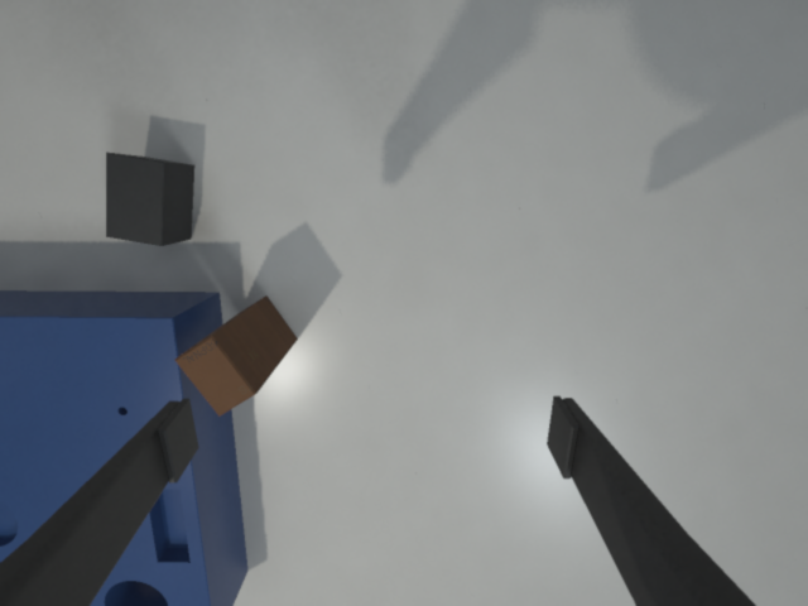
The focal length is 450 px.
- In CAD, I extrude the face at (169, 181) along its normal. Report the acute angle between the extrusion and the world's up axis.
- 89 degrees.
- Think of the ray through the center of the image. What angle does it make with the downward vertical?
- 14 degrees.
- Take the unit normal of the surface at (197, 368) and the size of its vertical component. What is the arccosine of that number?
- 0 degrees.
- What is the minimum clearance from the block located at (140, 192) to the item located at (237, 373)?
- 1.9 inches.
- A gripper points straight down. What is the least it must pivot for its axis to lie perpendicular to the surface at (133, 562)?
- 0 degrees.
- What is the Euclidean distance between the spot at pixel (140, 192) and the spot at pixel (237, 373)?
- 4.0 inches.
